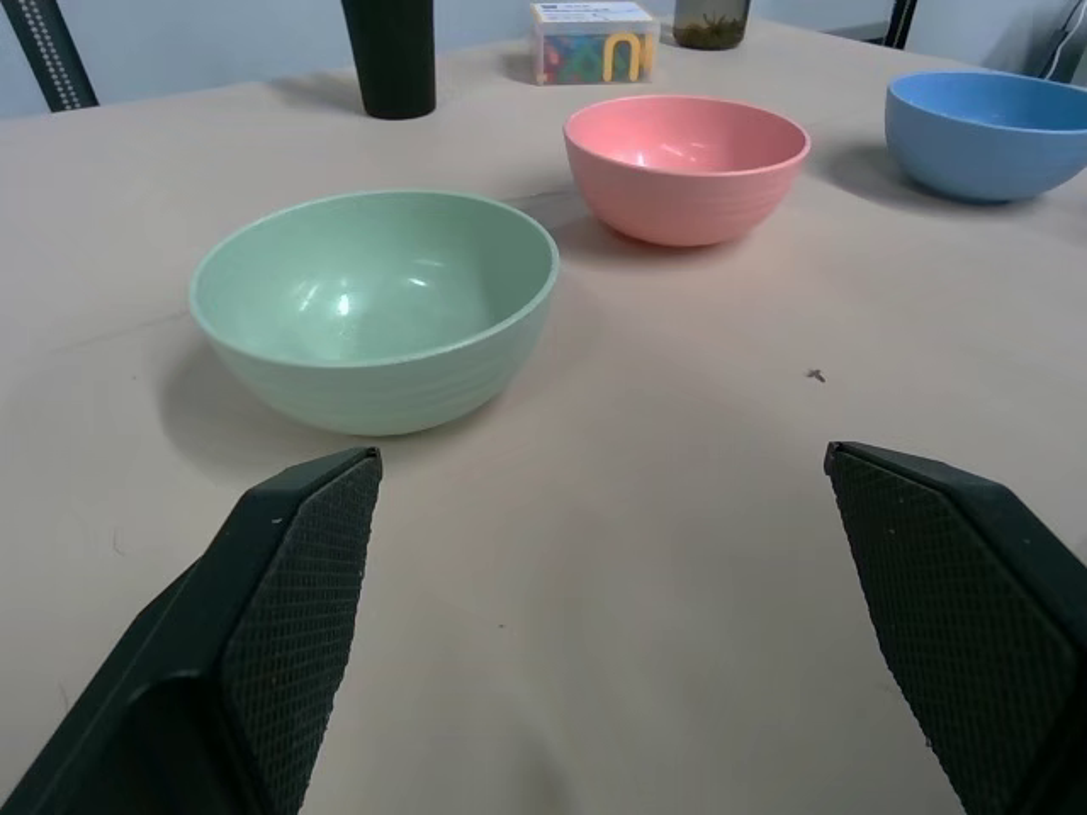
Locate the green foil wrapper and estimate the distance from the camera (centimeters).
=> can't see any green foil wrapper
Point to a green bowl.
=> [376, 304]
